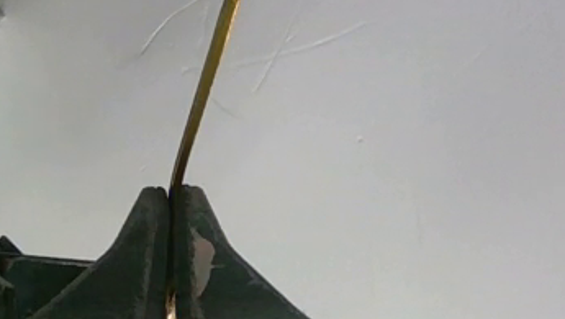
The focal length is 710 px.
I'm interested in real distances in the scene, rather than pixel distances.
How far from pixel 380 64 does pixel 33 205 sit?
0.43 m

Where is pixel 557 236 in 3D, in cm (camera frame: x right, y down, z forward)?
(28.7, 7.9, 80.8)

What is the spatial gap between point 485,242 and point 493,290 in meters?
0.06

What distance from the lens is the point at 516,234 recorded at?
809 mm

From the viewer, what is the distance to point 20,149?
0.79 metres

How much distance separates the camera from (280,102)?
0.77 metres

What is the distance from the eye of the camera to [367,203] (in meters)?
0.80

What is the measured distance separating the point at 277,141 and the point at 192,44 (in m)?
0.14

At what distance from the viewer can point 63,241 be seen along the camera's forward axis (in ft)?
2.72

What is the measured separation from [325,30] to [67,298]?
2.232 feet

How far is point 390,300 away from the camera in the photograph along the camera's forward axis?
0.84m

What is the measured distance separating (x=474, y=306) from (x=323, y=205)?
0.664ft

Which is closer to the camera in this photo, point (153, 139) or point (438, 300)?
point (153, 139)

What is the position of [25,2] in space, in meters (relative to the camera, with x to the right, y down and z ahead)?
(-0.281, -0.172, 0.734)

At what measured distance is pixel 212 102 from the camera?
2.523ft

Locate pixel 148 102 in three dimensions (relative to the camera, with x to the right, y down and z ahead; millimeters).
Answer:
(-150, -64, 770)

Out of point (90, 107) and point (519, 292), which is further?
point (519, 292)

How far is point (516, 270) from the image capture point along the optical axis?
0.82 metres

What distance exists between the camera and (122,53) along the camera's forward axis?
753 mm

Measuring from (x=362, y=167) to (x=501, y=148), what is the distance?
143mm
